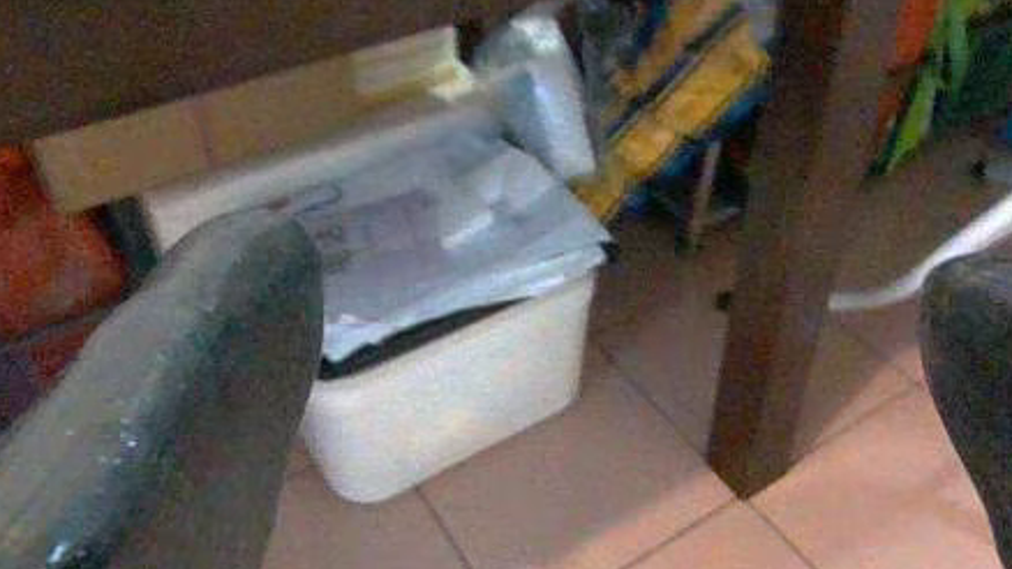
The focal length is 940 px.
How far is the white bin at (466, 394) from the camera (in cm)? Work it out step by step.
Physical span ≈ 28.5 cm
Endpoints: (313, 456), (583, 348)
Span in the image = √((583 − 313)² + (456 − 348)²) = 291 px
Distance from the camera = focal length × physical span ÷ span in the image = 940 × 28.5 ÷ 291 = 92.1 cm
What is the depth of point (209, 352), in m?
0.071
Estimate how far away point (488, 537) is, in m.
0.910
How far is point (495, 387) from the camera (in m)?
0.923
